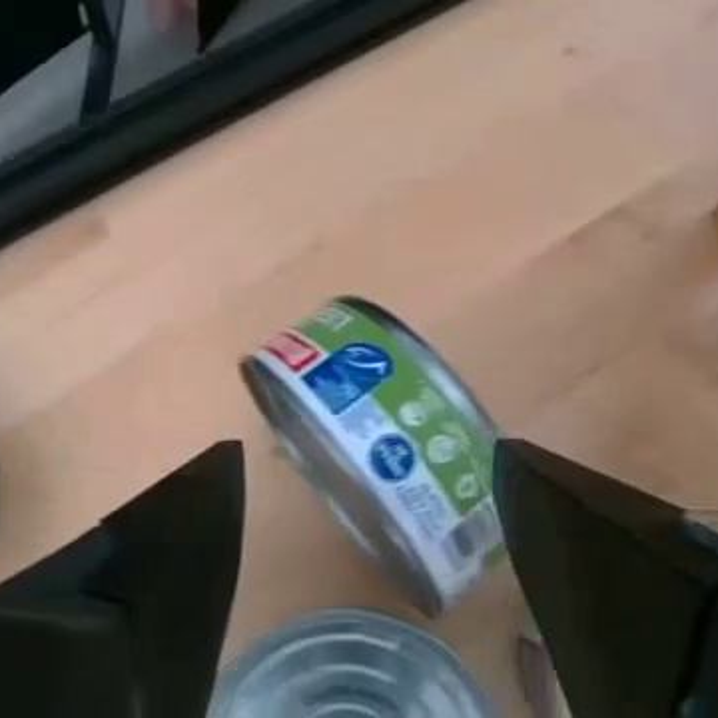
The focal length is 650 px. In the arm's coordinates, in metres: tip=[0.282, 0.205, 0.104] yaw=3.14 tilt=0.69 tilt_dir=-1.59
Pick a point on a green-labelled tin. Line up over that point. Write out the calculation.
Green-labelled tin: pixel (375, 443)
Going straight down, the gripper lands at: (334, 537)
Gap right in the image ≈ 0.005 m
Gap up in the image ≈ 0.013 m
Image right, in the arm's axes = (cos(yaw), sin(yaw)) = (cos(3.14), sin(3.14)) = (-1.000, 0.002)
Image up, in the arm's axes = (-sin(yaw), cos(yaw)) = (-0.002, -1.000)
Move = gap right * image right + gap up * image up = 0.005 * (-1.000, 0.002) + 0.013 * (-0.002, -1.000) = (-0.005, -0.013) m
New position = tip + move = (0.282, 0.205) + (-0.005, -0.013) = (0.277, 0.192) m
Distance to move = sqrt((-0.005)^2 + (-0.013)^2) = 0.014 m
Already lined up (within 0.02 m)? 0.014 < 0.02, so yes
